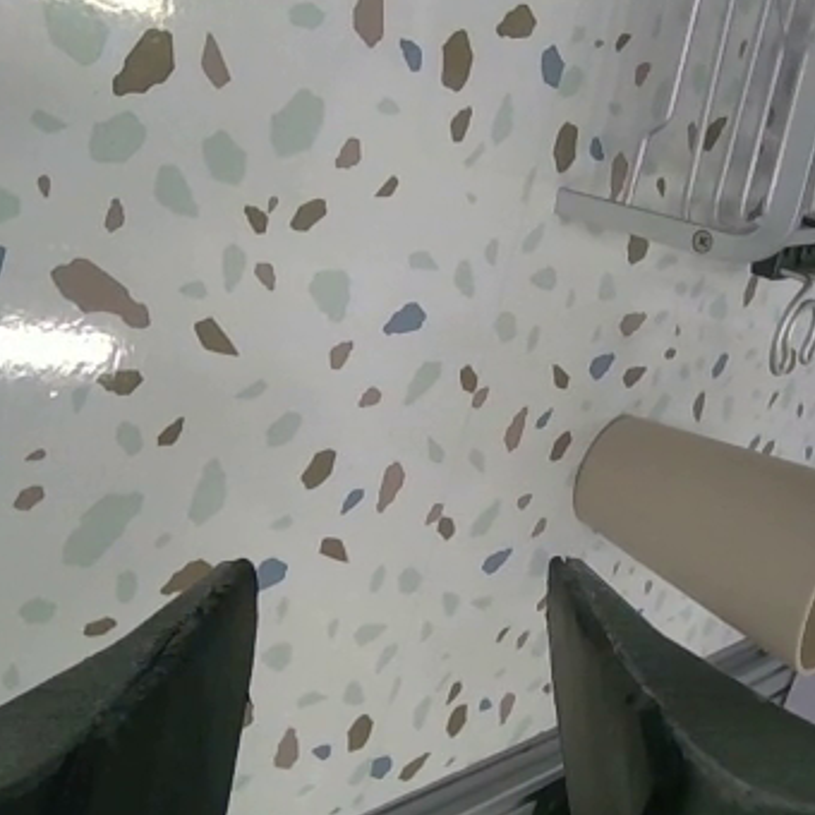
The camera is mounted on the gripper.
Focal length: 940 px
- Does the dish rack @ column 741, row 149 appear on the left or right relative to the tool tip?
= right
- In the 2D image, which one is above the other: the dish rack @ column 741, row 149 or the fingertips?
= The dish rack @ column 741, row 149
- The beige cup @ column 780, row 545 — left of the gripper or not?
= No
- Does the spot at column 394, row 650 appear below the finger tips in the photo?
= Yes
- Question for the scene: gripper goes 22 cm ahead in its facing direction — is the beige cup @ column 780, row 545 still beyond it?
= No
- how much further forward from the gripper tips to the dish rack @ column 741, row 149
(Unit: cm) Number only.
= 32.2
